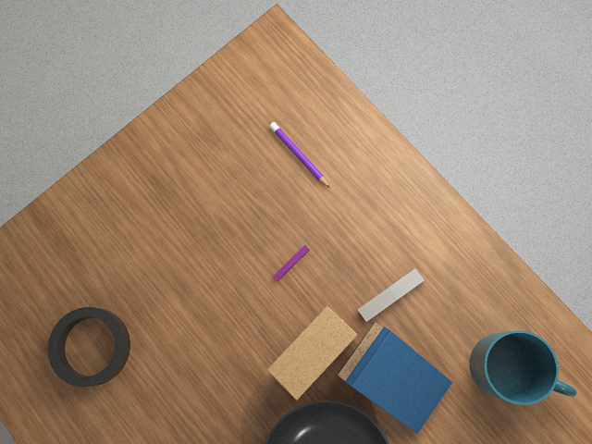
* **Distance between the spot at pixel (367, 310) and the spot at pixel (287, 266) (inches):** 4.7
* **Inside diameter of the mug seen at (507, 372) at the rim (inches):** 3.0
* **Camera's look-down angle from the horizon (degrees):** 78
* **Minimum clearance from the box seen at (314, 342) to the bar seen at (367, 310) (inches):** 1.0
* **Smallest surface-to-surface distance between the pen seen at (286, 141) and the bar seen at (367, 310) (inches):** 6.1
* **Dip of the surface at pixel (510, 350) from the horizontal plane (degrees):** 0
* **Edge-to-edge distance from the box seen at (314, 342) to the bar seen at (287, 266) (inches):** 3.0
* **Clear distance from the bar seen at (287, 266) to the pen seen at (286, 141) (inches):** 3.3
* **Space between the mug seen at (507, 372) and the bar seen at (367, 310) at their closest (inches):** 4.0
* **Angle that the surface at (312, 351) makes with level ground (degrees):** 0
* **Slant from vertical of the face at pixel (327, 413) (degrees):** 48
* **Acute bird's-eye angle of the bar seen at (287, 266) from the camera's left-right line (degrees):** 45
